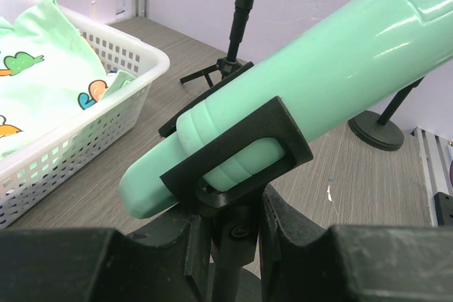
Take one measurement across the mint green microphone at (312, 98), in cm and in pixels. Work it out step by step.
True span ≈ 2.8 cm
Opposite edges: (283, 48), (330, 129)
Apparent span = √((330 − 283)² + (129 − 48)²) = 94 px
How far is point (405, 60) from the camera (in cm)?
7.3
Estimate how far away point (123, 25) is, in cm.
61.2
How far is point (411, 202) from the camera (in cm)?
41.3
